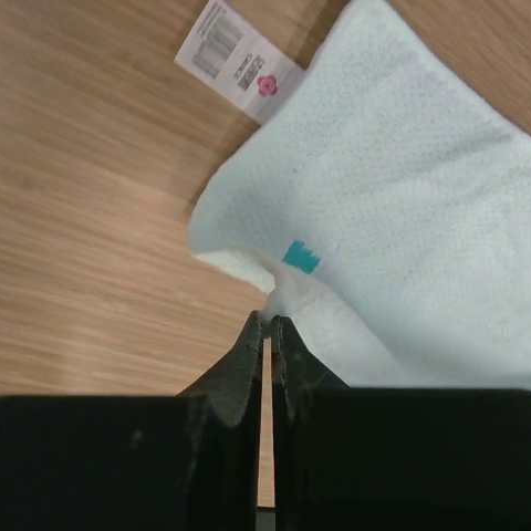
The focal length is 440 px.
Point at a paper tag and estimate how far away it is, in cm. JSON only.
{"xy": [225, 52], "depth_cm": 18.2}
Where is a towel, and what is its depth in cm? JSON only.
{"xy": [433, 253], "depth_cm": 27.0}
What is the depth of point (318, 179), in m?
0.224
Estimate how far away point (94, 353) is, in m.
0.250
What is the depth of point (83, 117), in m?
0.182
